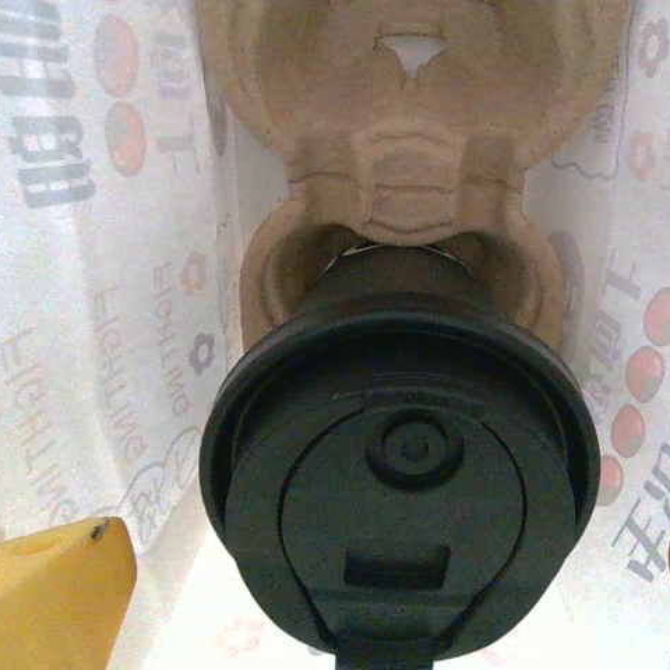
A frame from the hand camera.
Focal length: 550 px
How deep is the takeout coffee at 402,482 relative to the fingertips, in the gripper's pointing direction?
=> About 0.4 in along the axis.
